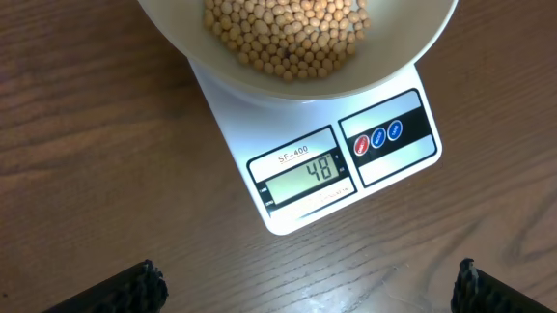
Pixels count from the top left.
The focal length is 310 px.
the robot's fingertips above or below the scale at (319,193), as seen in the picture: Below.
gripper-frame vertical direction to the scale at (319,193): Down.
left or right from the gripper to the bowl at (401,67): Right.
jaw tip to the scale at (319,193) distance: 14 cm.
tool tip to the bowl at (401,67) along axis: 9 cm.
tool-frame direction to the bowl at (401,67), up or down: Up.
